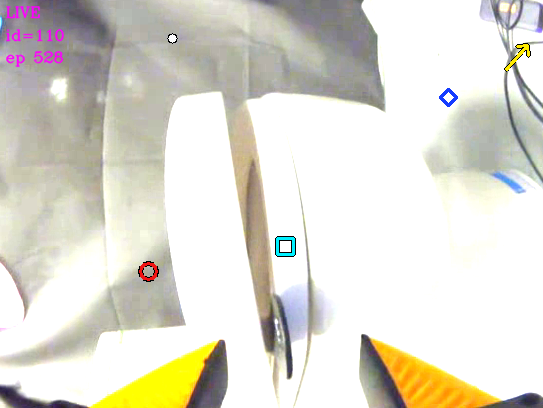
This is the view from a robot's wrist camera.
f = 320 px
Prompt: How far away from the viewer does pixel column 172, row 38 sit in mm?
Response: 682 millimeters.

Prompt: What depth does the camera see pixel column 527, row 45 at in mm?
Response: 307 millimeters.

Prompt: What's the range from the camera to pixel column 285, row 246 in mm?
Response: 165 millimeters.

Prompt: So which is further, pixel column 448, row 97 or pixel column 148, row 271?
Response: Pixel column 148, row 271.

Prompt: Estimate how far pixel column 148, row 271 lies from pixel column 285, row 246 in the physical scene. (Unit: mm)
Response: 648 millimeters.

